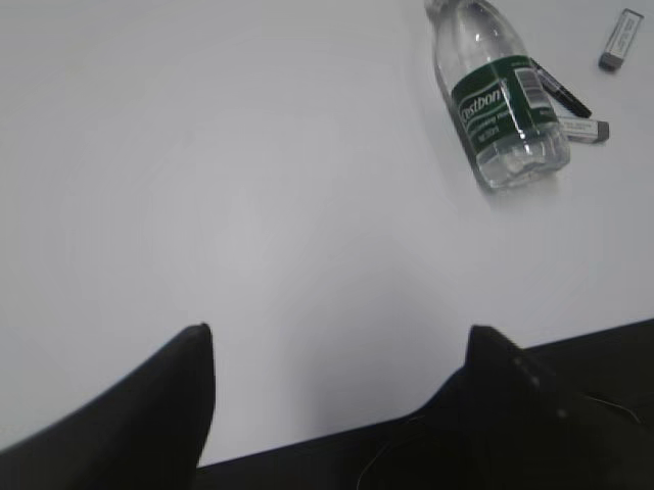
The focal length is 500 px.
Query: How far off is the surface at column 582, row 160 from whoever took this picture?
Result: Roughly 0.387m
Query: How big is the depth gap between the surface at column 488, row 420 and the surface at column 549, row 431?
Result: Roughly 0.026m
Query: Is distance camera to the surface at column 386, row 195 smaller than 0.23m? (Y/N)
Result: N
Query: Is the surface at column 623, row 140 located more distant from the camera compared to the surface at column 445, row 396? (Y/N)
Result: Y
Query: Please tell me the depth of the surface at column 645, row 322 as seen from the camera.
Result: Roughly 0.356m
